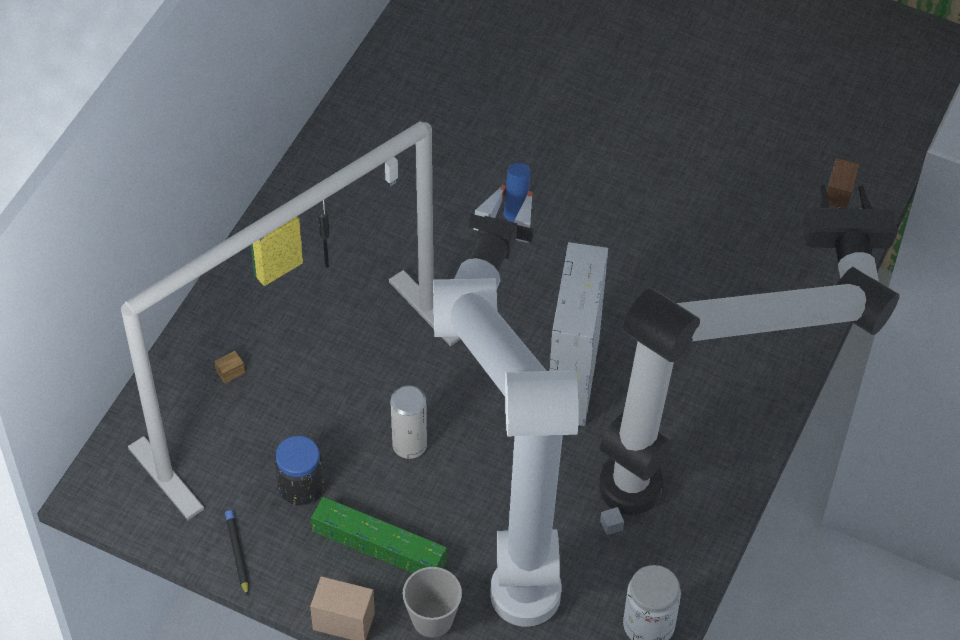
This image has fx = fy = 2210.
Estimate how far from the lens the box at 376,537 is. In centimetres, please. Roughly is fine. Digits only.
=> 327
how far is the spot at pixel 621,527 from the cup at 432,600 in real life
In centimetres, please. Roughly is fine. Digits only.
=> 31
What is the depth value of the screwdriver at 324,233? In centimetres, please. Roughly is fine. Digits only.
=> 318
For the log: distance between the screwdriver at 324,233 and the block at 841,183? In centimetres, please. Roughly is fine. Digits only.
=> 81
Judge whether the block at 841,183 lies more than 400 cm away from the camera.
=> no
The cup at 432,600 is less than 200 cm from camera, true?
=> no
